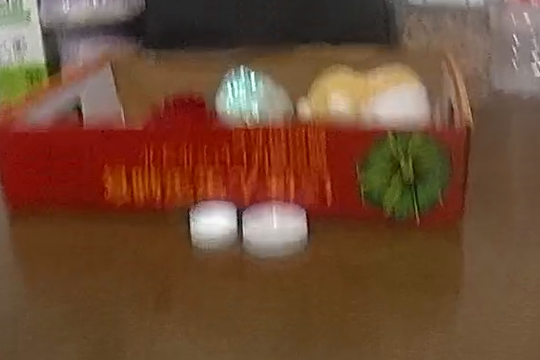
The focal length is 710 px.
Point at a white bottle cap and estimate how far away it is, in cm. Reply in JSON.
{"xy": [276, 230], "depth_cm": 42.7}
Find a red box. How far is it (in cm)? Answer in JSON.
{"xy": [124, 131], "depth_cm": 45.6}
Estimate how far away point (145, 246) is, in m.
0.449
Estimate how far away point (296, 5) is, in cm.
67.5
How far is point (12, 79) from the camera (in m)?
0.843
